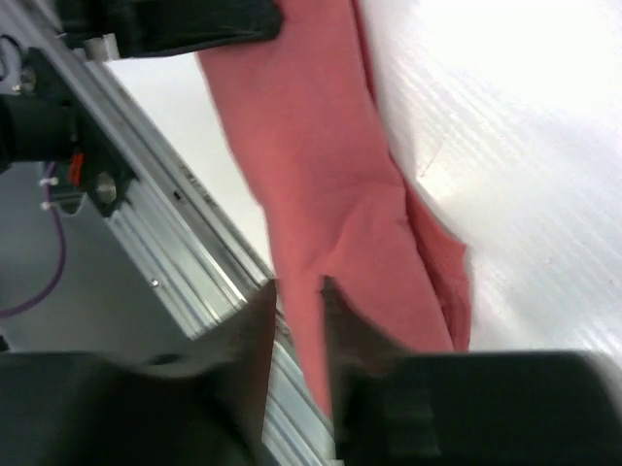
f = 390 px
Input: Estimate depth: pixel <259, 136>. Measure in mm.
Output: 205
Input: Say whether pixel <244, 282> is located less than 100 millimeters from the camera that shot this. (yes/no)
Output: no
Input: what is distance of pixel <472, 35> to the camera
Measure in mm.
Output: 186
